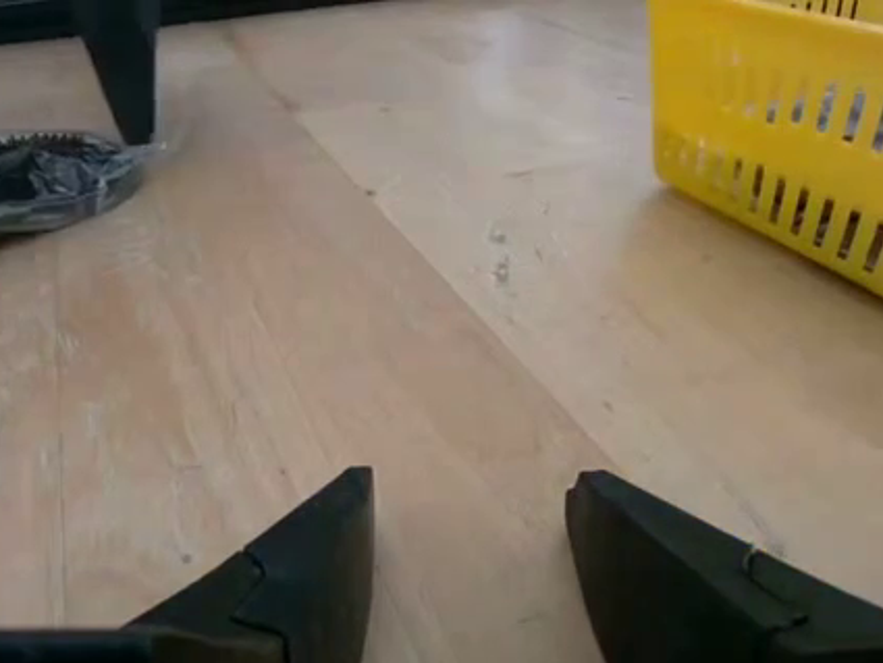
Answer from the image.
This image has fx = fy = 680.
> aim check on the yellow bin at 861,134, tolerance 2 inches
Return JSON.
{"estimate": false}
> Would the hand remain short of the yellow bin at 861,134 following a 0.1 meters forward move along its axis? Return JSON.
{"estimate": false}
